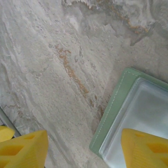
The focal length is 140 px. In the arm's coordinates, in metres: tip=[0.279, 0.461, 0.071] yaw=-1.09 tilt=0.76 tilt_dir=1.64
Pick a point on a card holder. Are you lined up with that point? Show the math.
Card holder: pixel (111, 111)
Going straight down, the gripper lands at: (115, 116)
Offset right in the picture ~ -0.004 m
Offset up in the picture ~ 0.003 m
Picture right, in the arm's axes = (cos(yaw), sin(yaw)) = (cos(-1.09), sin(-1.09)) = (0.462, -0.887)
Picture up, in the arm's axes = (-sin(yaw), cos(yaw)) = (0.887, 0.462)
Move = offset right * picture right + offset up * picture up = -0.004 * (0.462, -0.887) + 0.003 * (0.887, 0.462) = (0.001, 0.005) m
New position = tip + move = (0.279, 0.461) + (0.001, 0.005) = (0.280, 0.466) m
Distance to move = sqrt(0.001**2 + 0.005**2) = 0.005 m
Lined up (within 0.02 m)? 0.005 < 0.02, so yes
